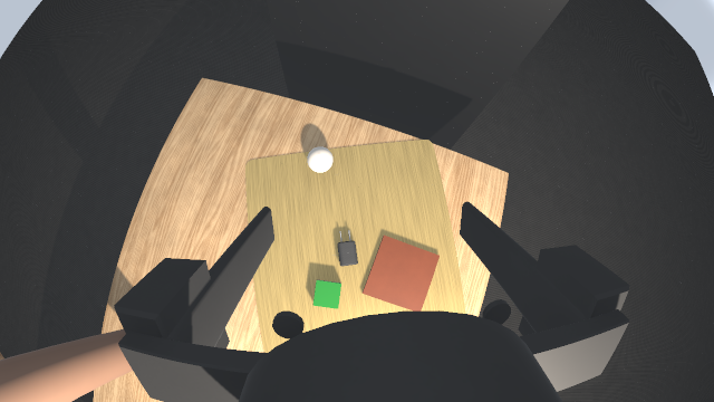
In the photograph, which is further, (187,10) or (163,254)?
(187,10)

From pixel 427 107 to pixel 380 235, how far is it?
0.57 m

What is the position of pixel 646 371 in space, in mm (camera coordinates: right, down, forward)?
(1761, 1035, 964)

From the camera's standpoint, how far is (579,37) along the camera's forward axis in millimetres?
1520

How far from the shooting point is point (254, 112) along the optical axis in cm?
48.9

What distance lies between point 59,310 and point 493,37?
205.0 centimetres

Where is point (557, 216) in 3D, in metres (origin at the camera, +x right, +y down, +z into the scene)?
(0.924, 0.069, 1.156)

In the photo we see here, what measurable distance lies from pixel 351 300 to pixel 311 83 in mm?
764

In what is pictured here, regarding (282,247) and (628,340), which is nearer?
(282,247)

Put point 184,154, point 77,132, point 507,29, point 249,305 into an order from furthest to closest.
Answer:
point 77,132 → point 507,29 → point 184,154 → point 249,305

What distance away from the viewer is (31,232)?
95.8 centimetres

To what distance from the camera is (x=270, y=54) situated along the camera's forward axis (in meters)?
1.27

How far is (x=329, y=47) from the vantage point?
2.439 feet

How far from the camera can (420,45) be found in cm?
63.8

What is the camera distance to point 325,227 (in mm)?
446

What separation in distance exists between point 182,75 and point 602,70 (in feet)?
8.70

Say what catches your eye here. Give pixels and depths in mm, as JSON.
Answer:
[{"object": "block", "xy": [327, 294], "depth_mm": 399}, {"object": "charger", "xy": [347, 252], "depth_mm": 418}, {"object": "ball", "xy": [319, 160], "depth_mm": 431}, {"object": "tile", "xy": [401, 274], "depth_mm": 426}]

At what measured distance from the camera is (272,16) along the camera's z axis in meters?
0.67
